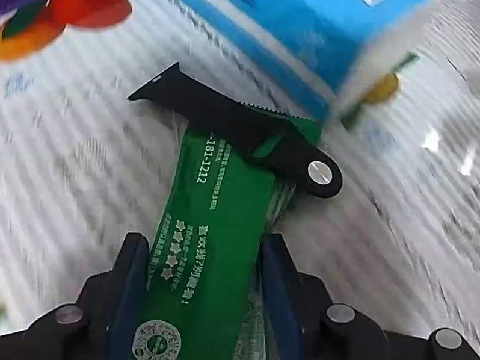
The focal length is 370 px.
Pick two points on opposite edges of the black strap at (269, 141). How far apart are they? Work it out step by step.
Physical size ≈ 9.1 cm
Edges: (153, 78), (342, 181)
Size in the image = √((342 − 153)² + (181 − 78)²) = 215 px
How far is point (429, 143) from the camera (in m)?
0.16
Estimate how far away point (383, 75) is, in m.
0.17
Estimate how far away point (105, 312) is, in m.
0.08
